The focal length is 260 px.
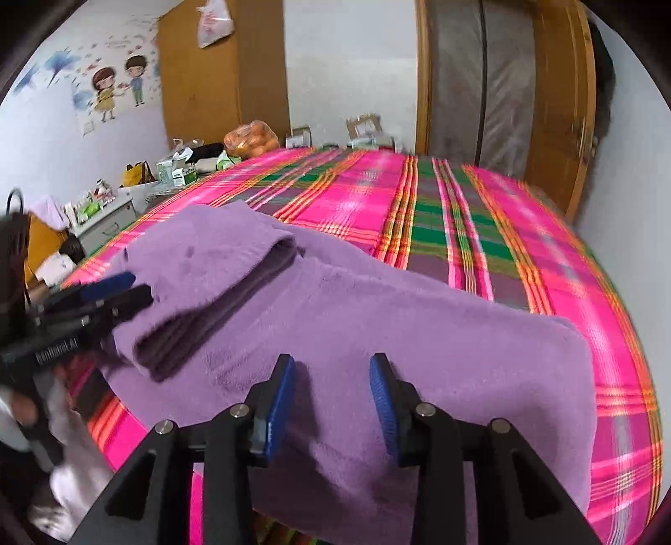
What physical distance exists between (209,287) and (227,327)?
32 mm

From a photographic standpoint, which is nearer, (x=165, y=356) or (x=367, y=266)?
(x=165, y=356)

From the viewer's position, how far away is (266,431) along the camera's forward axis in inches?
2.67

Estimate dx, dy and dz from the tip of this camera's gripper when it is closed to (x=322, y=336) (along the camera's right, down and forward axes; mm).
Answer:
(-7, -14, 9)

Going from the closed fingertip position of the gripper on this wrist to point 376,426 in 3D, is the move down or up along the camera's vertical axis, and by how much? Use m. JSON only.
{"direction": "down", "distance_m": 0.020}

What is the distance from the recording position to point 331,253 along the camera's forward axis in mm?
196

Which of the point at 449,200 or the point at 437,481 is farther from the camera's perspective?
the point at 449,200

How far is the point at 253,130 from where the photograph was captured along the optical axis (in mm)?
1084

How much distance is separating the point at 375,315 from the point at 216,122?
5.726ft

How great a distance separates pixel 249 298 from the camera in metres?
0.17

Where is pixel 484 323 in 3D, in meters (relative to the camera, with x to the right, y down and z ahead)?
(0.088, 0.017, 0.130)

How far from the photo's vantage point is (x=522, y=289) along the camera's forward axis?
18.6 centimetres

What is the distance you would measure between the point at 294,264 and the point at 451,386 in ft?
0.44

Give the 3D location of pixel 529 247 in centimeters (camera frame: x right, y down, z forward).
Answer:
(23.7, -5.7, 24.0)

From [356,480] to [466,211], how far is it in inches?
13.36

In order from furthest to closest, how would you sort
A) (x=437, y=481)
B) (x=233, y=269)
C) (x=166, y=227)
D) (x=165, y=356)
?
(x=166, y=227)
(x=233, y=269)
(x=165, y=356)
(x=437, y=481)

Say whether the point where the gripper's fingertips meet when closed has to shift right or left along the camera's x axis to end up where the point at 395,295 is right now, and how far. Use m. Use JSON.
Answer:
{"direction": "right", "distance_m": 0.036}

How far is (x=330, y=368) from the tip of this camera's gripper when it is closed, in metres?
0.007

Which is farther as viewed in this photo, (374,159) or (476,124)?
(476,124)

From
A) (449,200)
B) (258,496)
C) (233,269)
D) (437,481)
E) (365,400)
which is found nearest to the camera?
(437,481)

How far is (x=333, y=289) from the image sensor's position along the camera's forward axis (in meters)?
0.16

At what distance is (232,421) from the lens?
0.225 feet

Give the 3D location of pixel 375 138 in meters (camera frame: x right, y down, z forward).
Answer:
(0.263, -0.958, 1.348)

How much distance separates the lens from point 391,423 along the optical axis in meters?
0.07

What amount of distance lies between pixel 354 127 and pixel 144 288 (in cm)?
168.9

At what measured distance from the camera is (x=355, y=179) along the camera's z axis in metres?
0.40

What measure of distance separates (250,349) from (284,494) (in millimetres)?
80
